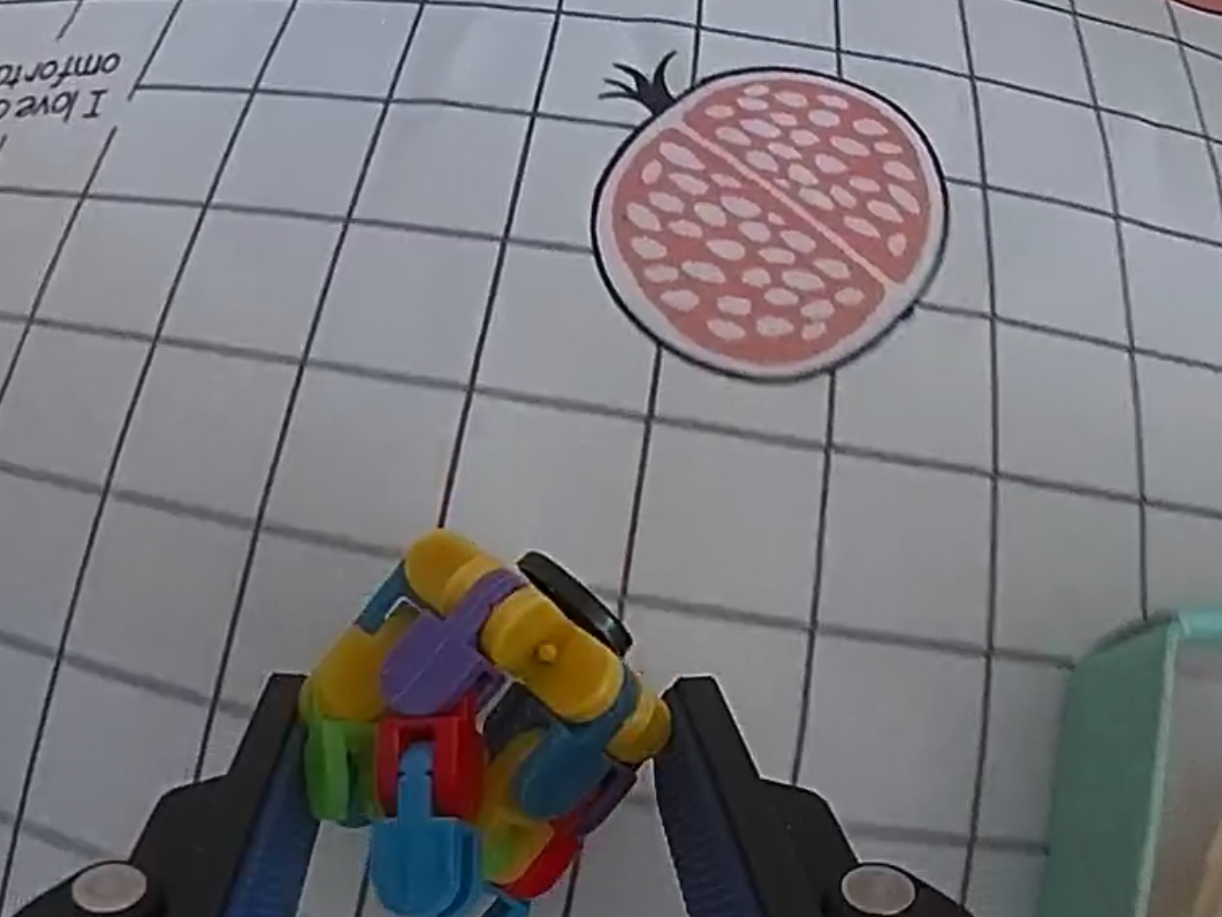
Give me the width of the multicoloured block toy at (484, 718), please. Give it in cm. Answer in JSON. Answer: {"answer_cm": 3.5}
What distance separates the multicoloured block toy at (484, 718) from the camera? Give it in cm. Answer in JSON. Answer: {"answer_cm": 10.2}
